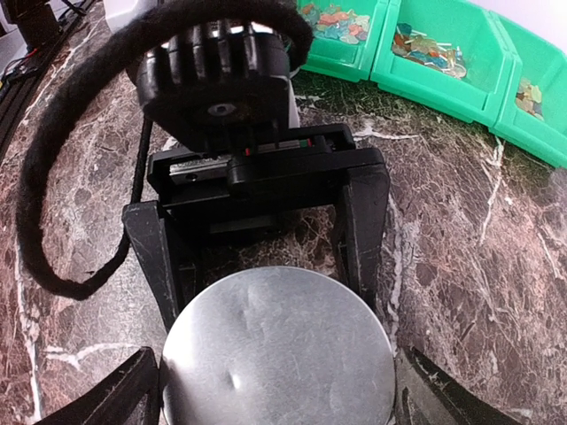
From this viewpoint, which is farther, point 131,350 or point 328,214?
point 328,214

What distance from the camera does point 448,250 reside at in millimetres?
187

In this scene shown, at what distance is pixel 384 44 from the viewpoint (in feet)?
0.710

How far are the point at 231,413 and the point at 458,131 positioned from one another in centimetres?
28.5

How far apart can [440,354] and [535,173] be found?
0.700 ft

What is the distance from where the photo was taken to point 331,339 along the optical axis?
0.095 metres

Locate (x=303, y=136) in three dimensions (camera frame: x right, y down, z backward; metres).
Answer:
(0.013, -0.034, -0.134)

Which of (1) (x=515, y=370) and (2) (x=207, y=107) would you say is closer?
(2) (x=207, y=107)

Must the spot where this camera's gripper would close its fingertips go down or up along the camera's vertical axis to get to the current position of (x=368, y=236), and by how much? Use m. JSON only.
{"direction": "up", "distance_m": 0.042}

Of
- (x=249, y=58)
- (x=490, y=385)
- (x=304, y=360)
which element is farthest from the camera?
(x=490, y=385)

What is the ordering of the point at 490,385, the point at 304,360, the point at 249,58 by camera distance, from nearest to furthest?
the point at 249,58, the point at 304,360, the point at 490,385

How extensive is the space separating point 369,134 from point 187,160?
16.2 cm

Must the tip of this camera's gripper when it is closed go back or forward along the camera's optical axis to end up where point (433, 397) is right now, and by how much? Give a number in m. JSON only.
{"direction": "back", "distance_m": 0.029}

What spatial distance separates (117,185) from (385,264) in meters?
0.202

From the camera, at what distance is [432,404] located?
0.064 metres

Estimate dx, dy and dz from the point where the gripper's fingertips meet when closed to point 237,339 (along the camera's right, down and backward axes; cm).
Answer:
(-1.3, -0.9, -0.2)

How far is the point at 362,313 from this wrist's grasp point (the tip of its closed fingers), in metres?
0.035

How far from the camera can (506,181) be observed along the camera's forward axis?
0.218 metres

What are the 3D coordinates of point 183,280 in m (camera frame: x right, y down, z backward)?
(-0.047, 0.034, -0.148)

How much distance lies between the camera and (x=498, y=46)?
0.198 meters

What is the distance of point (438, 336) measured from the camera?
159 mm

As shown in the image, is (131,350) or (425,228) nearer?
(131,350)

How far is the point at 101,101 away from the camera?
0.871 feet

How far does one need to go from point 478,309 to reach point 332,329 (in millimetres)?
138

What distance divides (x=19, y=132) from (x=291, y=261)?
1.081 ft

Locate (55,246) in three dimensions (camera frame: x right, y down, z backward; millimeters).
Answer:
(-165, 25, -187)

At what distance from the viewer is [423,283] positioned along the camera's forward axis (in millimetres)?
177
